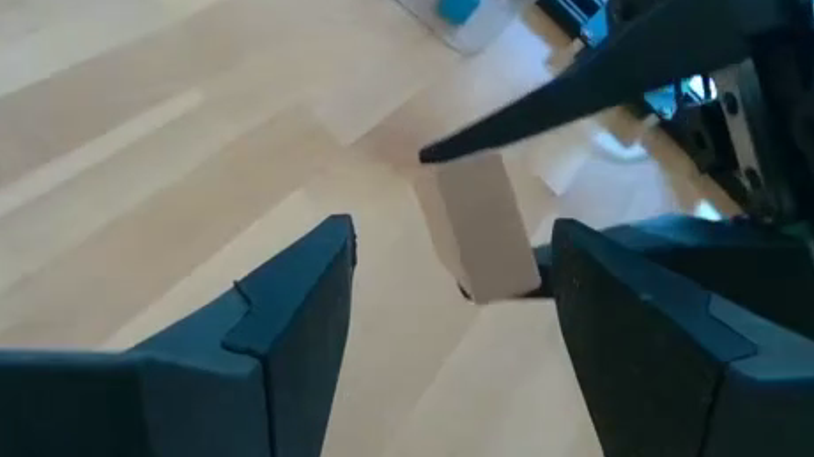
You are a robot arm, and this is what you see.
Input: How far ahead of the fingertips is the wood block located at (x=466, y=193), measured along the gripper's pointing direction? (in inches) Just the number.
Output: 0.9
